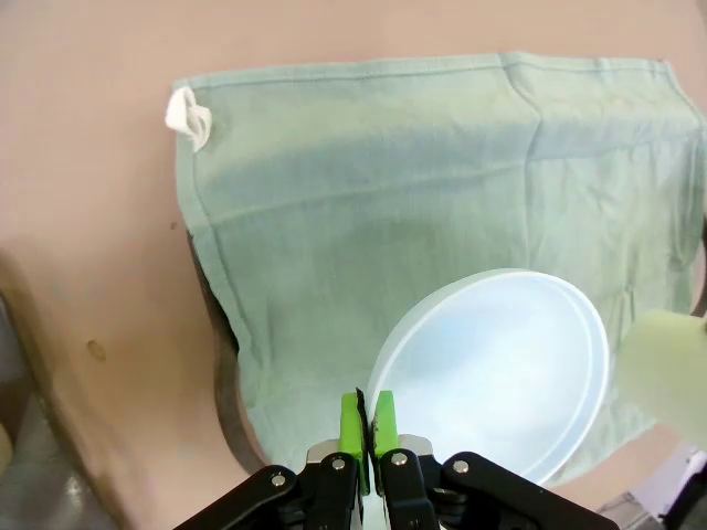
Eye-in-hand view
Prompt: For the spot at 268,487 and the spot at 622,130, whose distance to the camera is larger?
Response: The spot at 622,130.

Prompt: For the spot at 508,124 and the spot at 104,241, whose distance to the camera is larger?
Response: The spot at 508,124.

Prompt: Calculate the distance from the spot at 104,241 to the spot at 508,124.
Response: ~0.243 m.

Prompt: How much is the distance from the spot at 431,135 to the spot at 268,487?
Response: ~0.188 m.

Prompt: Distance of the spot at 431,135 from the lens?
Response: ~0.208 m.

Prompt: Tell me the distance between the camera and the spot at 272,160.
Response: ~0.185 m.

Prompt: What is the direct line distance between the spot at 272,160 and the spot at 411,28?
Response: ~0.117 m.

